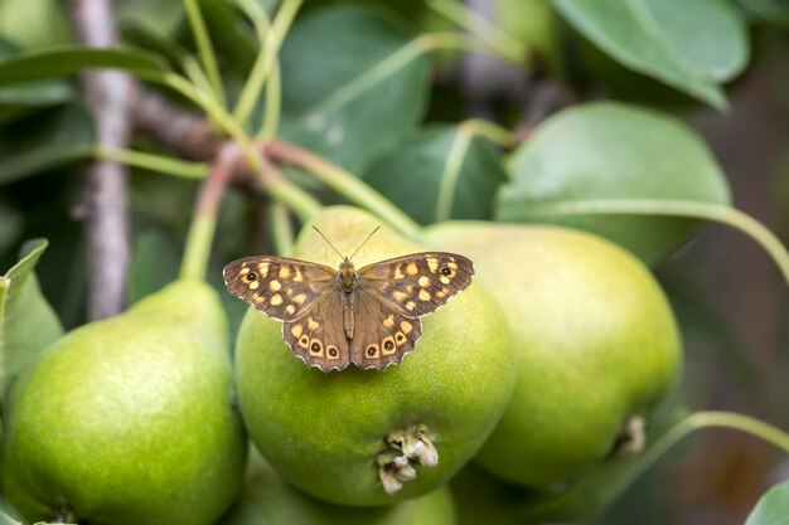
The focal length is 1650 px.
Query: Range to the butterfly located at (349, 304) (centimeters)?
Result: It's roughly 29 centimeters from the lens.
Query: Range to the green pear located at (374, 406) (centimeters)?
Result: It's roughly 29 centimeters from the lens.
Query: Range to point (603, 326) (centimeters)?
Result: It's roughly 34 centimeters from the lens.
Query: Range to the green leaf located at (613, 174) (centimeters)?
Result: It's roughly 40 centimeters from the lens.
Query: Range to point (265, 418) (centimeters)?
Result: It's roughly 30 centimeters from the lens.
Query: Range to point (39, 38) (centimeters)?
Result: It's roughly 46 centimeters from the lens.
